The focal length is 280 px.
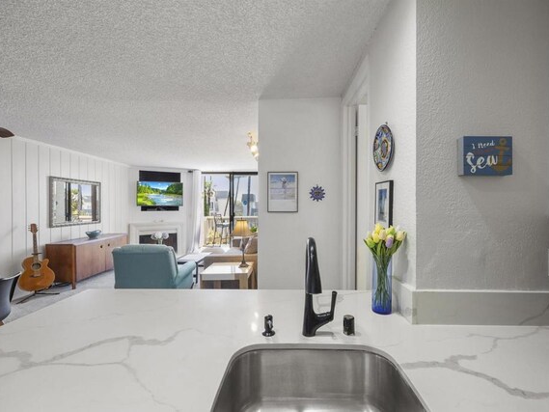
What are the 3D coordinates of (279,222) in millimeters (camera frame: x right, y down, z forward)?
(47, 149, 2500)

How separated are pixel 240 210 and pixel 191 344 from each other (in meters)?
6.86

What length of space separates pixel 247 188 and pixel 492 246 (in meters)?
6.79

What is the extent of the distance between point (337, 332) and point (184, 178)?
23.1 feet

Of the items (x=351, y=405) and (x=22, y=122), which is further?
(x=22, y=122)

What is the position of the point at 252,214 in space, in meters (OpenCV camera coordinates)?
(-0.60, 0.24, 7.66)

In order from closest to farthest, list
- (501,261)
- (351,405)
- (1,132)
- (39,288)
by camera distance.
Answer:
(351,405)
(501,261)
(1,132)
(39,288)

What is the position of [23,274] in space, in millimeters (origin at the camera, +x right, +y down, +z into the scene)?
(-3458, 947, 3932)

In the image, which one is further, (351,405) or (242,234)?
(242,234)

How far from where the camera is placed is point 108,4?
1.32m

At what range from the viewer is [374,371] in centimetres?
81

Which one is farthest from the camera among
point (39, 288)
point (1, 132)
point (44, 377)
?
point (39, 288)

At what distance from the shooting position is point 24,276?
3.93 meters

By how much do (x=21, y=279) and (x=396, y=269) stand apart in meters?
4.91

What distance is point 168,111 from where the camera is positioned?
281cm

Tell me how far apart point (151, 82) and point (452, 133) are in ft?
6.81

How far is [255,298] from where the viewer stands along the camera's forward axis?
126 centimetres

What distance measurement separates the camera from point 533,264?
38.2 inches

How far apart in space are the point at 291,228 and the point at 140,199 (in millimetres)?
5459

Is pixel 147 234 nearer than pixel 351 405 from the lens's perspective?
No

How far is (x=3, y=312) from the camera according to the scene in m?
2.25

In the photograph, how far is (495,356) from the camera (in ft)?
2.47

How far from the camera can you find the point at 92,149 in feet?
15.7
